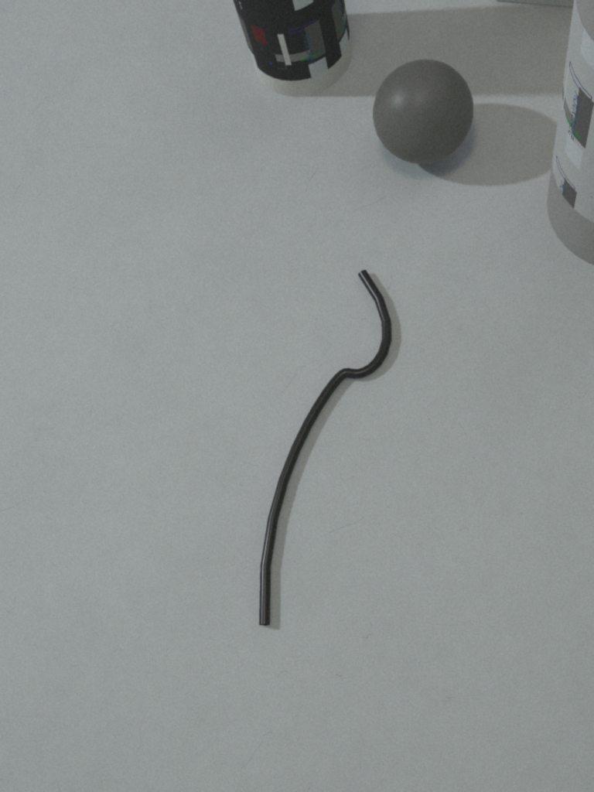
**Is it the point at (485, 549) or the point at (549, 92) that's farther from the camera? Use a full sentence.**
Comparing the point at (549, 92) and the point at (485, 549), the more distant object is the point at (549, 92).

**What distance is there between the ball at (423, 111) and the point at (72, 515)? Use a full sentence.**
Measured point to point, the ball at (423, 111) and the point at (72, 515) are 0.291 m apart.

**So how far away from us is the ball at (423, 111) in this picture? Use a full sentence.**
From the lens, the ball at (423, 111) is about 0.488 m away.

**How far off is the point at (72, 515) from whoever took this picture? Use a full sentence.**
From the viewpoint of this photo, the point at (72, 515) is 0.497 m away.

